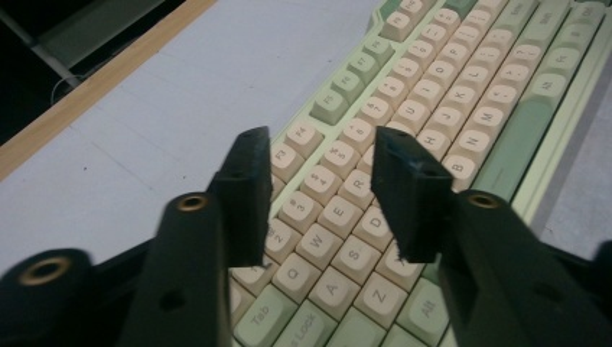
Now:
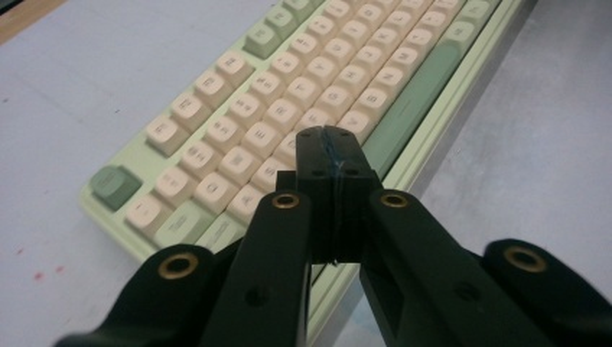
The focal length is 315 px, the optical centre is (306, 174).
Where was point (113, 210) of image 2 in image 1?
hidden
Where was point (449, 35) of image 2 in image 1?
[535, 90]
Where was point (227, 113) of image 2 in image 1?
[301, 187]
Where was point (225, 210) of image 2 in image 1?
[307, 298]
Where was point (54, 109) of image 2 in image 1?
[126, 175]
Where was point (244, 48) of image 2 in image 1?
[311, 113]
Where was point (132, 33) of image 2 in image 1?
[194, 97]
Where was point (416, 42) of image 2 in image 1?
[499, 100]
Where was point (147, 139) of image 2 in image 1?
hidden
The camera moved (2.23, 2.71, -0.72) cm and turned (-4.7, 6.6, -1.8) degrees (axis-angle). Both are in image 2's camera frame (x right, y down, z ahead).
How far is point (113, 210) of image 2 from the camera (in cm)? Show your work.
Same point in image 1: hidden, so can't triangulate
Depth: about 15.9 cm
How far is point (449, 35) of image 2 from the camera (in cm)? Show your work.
Same point in image 1: (535, 90)
Lens distortion: small
Without the rotation = (535, 90) rotated by (4.7, -6.6, 1.8) degrees = (491, 75)
Disparity in x = 491 - 449 = 42 px
Pixels from centre = 491 - 306 = 185 px
Depth = (focal length * move right - pixels from centre * move ahead) / disparity = (315 * 2.23 - 185 * (-0.72)) / 42 = (702.45 - (-133.2)) / 42 = 835.65 / 42 = 19.9 cm
